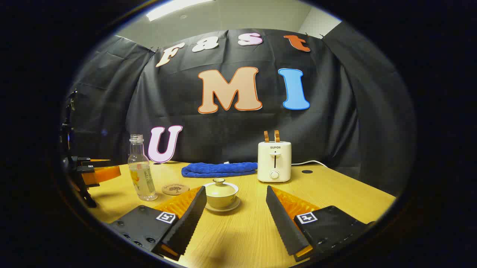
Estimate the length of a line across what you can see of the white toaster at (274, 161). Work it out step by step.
Actual span ≈ 12.6 cm
Opposite edges: (257, 161), (291, 161)
Span in the image = 291 - 257 = 34 px
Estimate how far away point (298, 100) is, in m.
0.601
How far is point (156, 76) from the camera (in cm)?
77.9
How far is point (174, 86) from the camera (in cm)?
73.5
